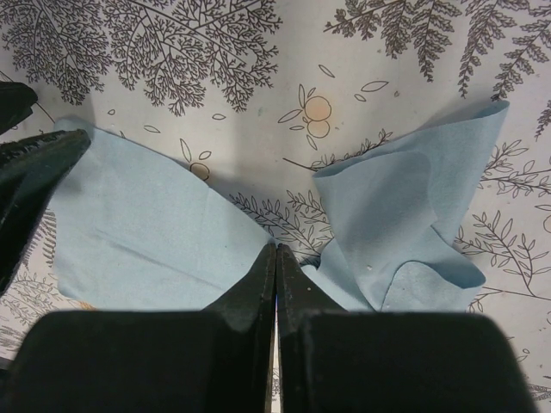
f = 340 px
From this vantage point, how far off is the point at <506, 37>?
4.2 inches

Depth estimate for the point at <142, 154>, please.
6.2 inches

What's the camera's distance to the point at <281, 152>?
5.6 inches

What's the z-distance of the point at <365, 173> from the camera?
5.3 inches

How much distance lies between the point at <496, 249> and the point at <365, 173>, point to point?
2.7 inches

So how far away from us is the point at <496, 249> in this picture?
5.7 inches

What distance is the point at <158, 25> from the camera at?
5.0 inches

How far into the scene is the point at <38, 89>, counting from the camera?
5.9 inches

